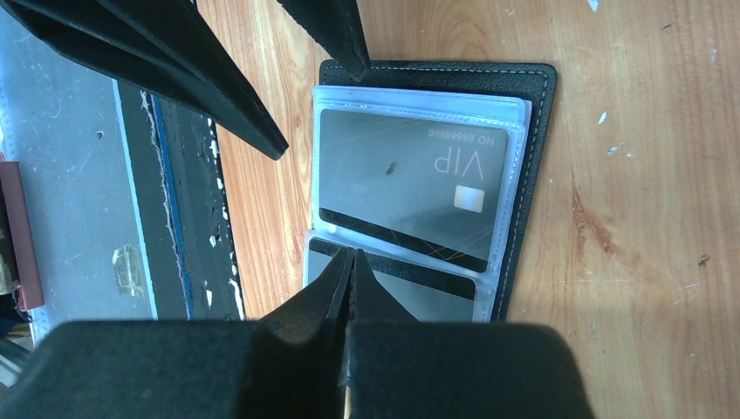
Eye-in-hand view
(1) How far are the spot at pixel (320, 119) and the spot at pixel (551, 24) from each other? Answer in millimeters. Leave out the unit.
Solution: 98
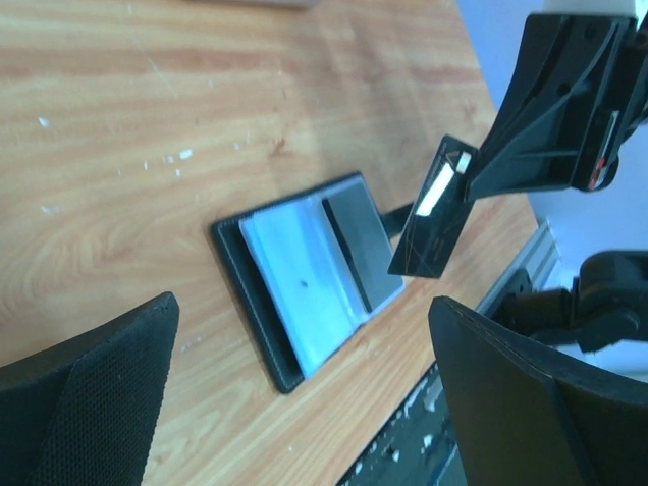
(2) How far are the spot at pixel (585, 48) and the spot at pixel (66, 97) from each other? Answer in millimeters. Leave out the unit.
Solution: 278
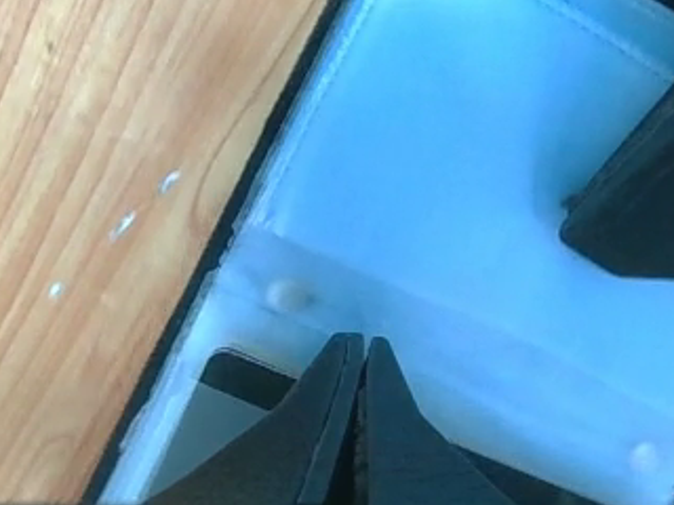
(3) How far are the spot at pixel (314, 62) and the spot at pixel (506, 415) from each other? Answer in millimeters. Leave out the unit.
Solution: 69
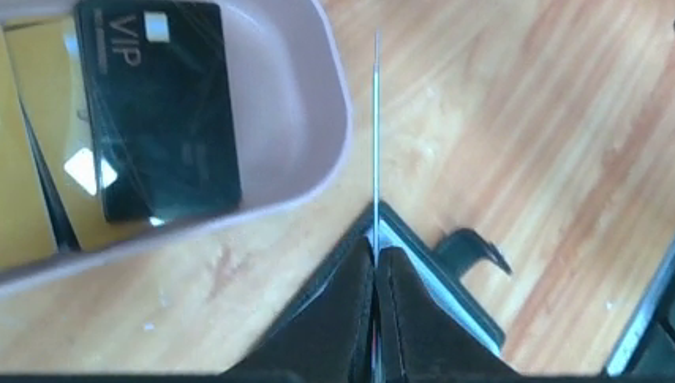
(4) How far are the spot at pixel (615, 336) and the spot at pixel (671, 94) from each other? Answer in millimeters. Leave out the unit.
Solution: 166
